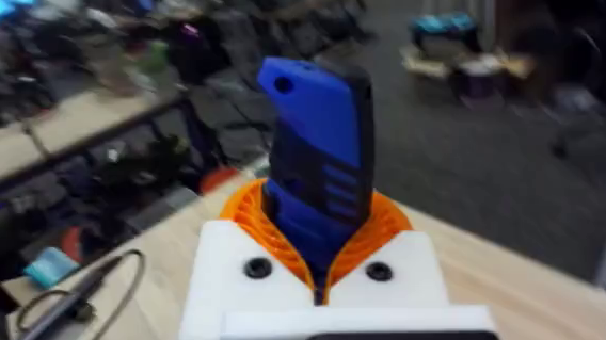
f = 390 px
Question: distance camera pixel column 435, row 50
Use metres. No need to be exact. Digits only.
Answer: 3.55

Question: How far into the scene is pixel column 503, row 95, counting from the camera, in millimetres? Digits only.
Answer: 3147

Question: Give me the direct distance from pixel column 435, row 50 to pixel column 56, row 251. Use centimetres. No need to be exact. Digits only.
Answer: 339

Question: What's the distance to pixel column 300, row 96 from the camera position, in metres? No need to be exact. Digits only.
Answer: 0.14

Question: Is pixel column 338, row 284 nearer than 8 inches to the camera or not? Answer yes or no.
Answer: yes

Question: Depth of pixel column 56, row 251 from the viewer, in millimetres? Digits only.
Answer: 1060

